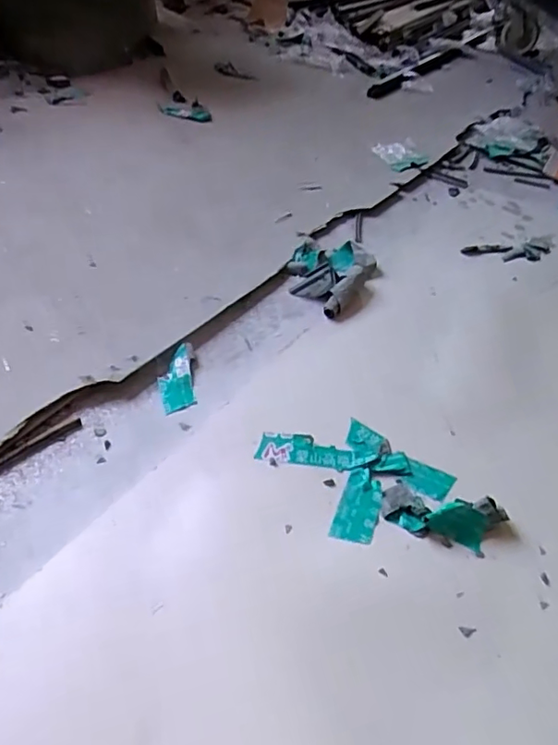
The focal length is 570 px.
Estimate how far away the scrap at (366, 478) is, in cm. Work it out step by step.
Edges: (266, 433), (478, 555)
True span ≈ 26.0 cm
Apparent span = √((478 − 266)² + (555 − 433)²) = 245 px
Depth = focal length × true span ÷ apparent span = 570 × 26.0 ÷ 245 = 60.5 cm
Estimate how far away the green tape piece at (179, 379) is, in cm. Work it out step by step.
Edges: (180, 344), (183, 410)
True span ≈ 8.2 cm
Apparent span = √((183 − 180)² + (410 − 344)²) = 66 px
Depth = focal length × true span ÷ apparent span = 570 × 8.2 ÷ 66 = 70.8 cm
